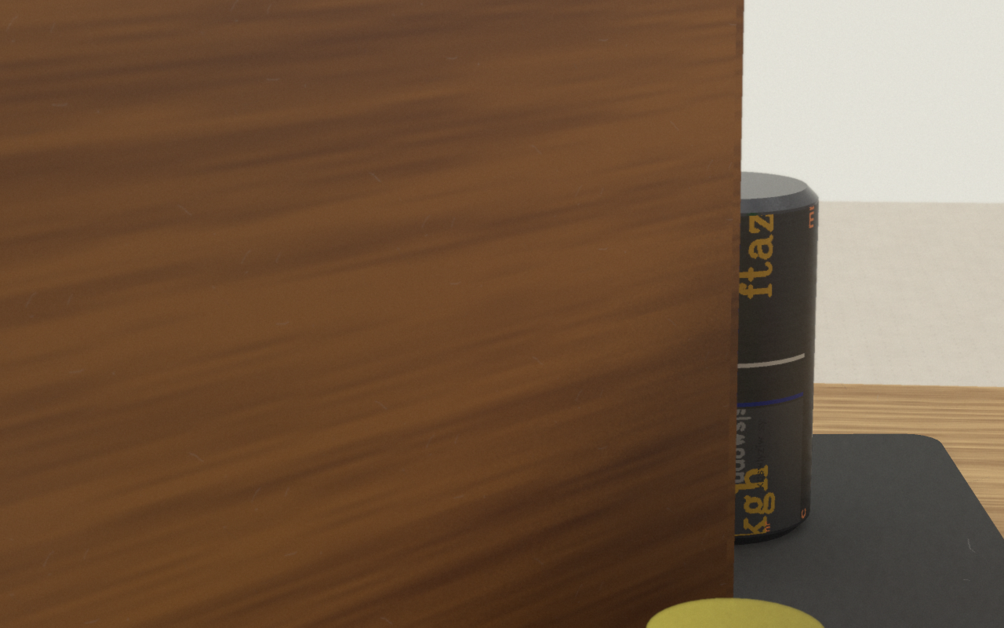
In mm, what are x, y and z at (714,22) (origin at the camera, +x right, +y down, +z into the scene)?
(59, -81, 548)

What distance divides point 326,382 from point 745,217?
231 mm

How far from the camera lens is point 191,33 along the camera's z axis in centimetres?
41.9

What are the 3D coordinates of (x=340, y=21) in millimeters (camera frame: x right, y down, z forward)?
(-37, -67, 449)

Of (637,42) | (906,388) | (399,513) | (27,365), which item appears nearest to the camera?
(27,365)

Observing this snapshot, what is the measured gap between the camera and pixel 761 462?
67.5cm

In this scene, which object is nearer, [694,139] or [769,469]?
[694,139]

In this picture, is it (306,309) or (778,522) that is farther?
(778,522)

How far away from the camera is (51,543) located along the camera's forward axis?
414 millimetres

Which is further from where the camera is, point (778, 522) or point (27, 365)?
point (778, 522)

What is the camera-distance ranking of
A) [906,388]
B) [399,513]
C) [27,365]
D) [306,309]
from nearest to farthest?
[27,365] < [306,309] < [399,513] < [906,388]

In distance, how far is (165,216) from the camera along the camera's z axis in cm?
42.2

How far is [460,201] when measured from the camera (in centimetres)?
48.6

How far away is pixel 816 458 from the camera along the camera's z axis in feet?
2.559

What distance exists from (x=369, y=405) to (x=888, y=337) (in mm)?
3357

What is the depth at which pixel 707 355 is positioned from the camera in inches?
22.44

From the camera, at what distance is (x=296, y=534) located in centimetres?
46.4

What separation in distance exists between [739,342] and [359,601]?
0.223 metres

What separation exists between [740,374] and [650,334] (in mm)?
124

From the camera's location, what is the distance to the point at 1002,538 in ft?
2.258

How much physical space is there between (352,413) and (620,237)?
102 millimetres

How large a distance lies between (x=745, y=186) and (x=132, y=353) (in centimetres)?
31.0

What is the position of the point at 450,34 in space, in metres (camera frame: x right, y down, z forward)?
(-0.012, -0.067, 0.475)
